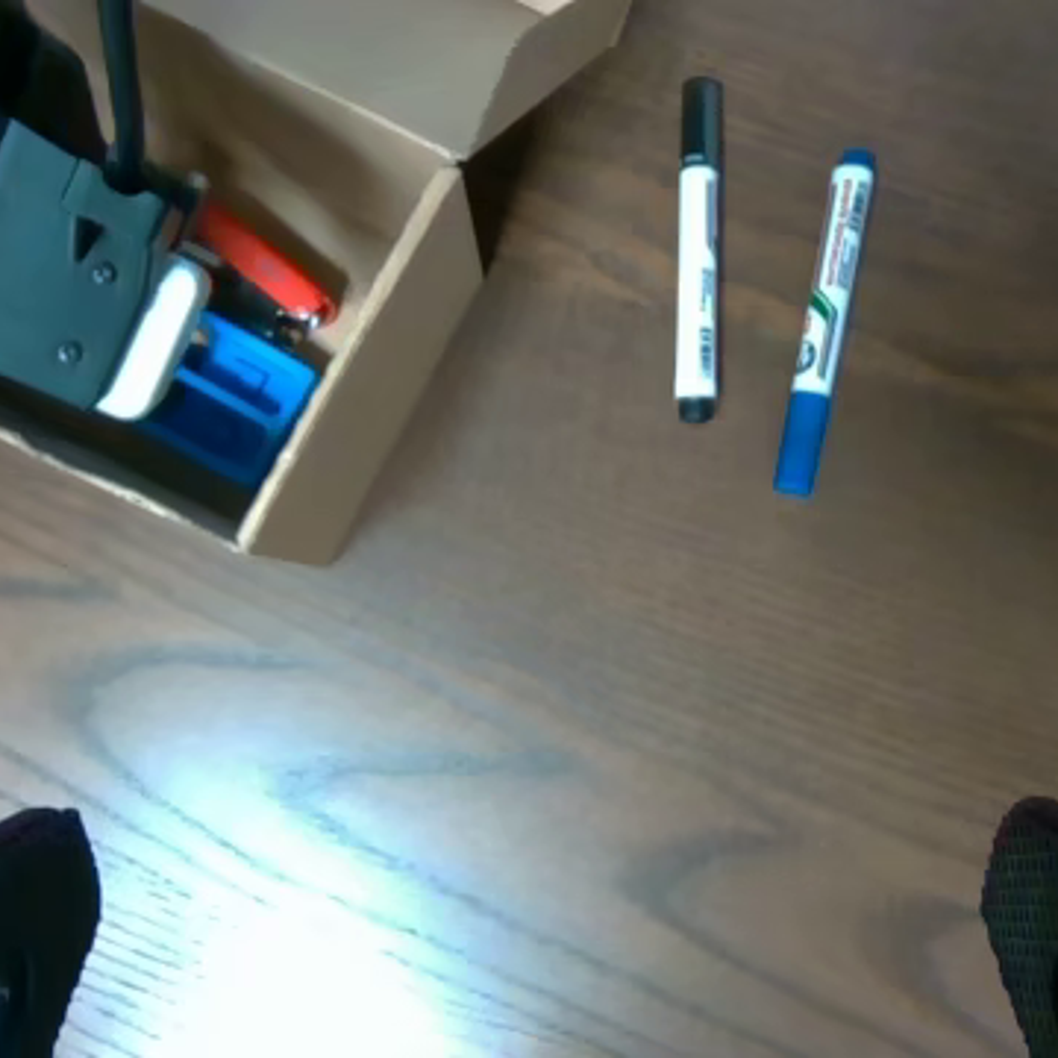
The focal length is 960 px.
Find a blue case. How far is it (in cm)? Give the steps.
Pixel: (227, 412)
Edge pixels: (199, 459), (265, 341)
Span in the image = √((265 - 199)² + (459 - 341)²) = 135 px
Physical span ≈ 5.1 cm
Distance = focal length · physical span / span in the image = 960 · 5.1 / 135 = 36.3 cm
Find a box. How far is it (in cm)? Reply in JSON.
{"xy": [324, 101], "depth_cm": 29.3}
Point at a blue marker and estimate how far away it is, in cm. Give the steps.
Pixel: (853, 177)
Edge pixels: (794, 495), (860, 152)
Span in the image = √((860 - 794)² + (495 - 152)²) = 349 px
Physical span ≈ 13.9 cm
Distance = focal length · physical span / span in the image = 960 · 13.9 / 349 = 38.2 cm
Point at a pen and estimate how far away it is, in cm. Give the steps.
Pixel: (697, 321)
Edge pixels: (696, 421), (699, 77)
Span in the image = √((699 - 696)² + (421 - 77)²) = 344 px
Physical span ≈ 14.3 cm
Distance = focal length · physical span / span in the image = 960 · 14.3 / 344 = 39.9 cm
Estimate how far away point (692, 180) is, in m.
0.374
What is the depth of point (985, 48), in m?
0.389
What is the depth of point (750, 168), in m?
0.387
